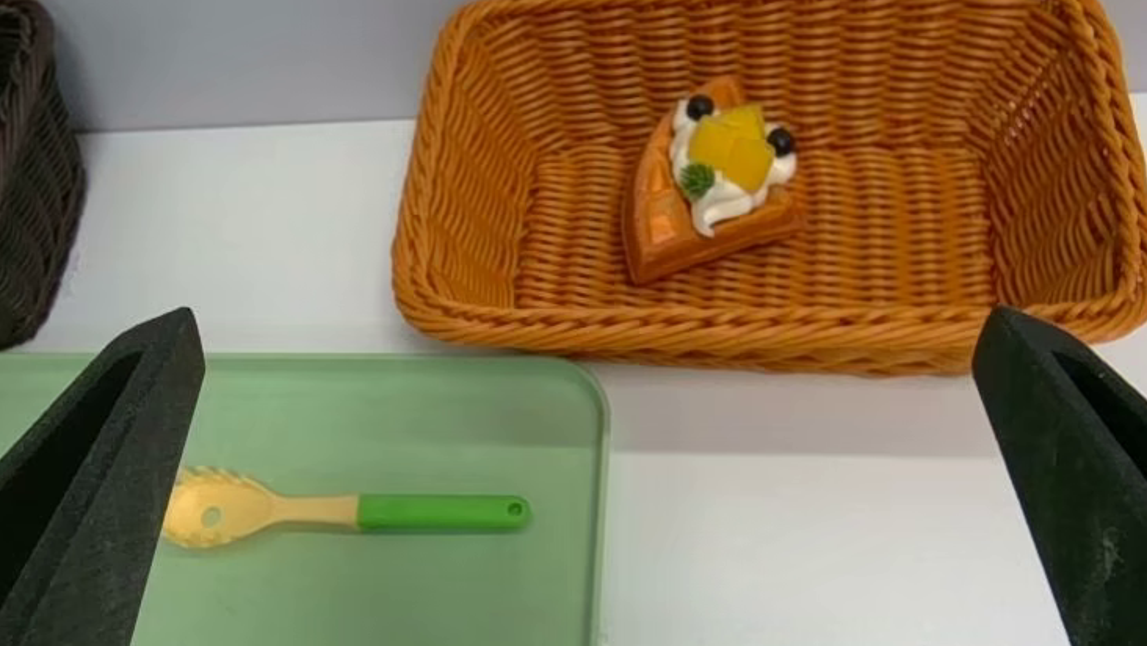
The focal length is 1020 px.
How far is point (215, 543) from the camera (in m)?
0.467
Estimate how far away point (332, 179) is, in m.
0.576
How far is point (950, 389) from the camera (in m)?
0.452
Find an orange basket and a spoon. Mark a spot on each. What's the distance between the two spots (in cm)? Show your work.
Orange basket: at (937, 74), depth ≈ 48.2 cm
Spoon: at (227, 505), depth ≈ 47.2 cm
Gap across the image ≈ 39.2 cm
Depth gap = 48.2 − 47.2 = 1.0 cm
Distance = √(gap across the image² + depth gap²) = √(39.2² + 1.0²) = 39.2 cm
